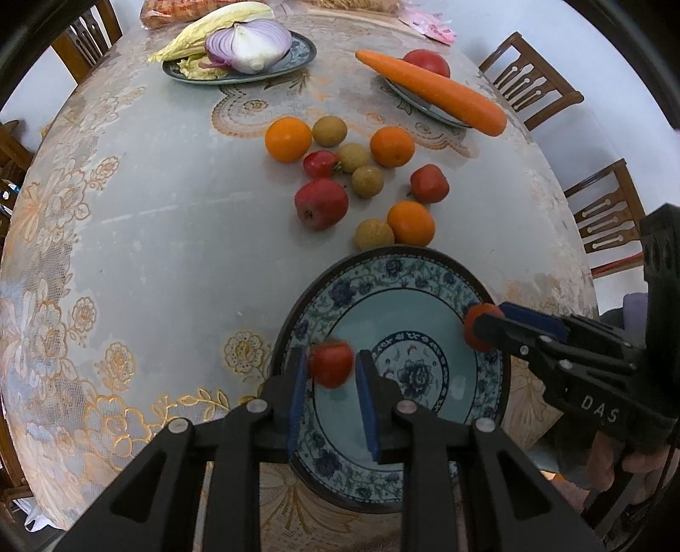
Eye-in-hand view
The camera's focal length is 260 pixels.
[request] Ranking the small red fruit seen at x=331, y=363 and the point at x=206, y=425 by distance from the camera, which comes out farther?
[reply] small red fruit seen at x=331, y=363
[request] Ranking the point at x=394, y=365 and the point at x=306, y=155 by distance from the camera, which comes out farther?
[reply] point at x=306, y=155
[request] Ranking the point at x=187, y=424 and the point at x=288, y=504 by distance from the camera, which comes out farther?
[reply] point at x=288, y=504
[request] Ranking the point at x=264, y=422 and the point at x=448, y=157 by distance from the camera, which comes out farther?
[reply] point at x=448, y=157
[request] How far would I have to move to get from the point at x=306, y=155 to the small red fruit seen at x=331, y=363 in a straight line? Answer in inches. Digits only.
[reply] 6.1
